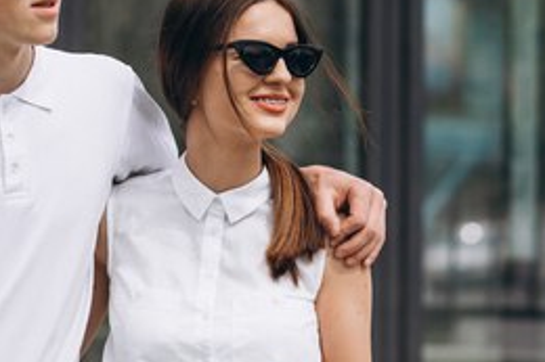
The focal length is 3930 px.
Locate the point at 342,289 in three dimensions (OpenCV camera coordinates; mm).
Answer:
(98, 152, 5464)

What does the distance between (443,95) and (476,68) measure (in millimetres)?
223

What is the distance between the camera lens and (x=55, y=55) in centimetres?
565

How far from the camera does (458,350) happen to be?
513 inches

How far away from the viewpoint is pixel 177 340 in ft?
17.5

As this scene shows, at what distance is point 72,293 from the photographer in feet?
17.5

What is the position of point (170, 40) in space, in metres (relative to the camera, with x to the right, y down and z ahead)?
(-0.14, -0.20, 5.49)

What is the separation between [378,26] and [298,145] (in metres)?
0.53

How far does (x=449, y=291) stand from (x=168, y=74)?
7620 millimetres

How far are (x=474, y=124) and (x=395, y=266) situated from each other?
1.01m

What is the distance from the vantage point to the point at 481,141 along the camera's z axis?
1326 centimetres

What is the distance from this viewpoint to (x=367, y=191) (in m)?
5.59

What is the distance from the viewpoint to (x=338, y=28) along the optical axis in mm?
12418

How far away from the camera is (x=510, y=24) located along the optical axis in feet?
43.6

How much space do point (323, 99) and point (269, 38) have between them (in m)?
7.30

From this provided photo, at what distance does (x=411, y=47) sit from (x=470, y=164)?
3.32 feet

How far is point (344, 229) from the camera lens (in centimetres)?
546

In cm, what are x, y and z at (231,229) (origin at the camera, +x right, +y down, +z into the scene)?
(-6, 7, 544)
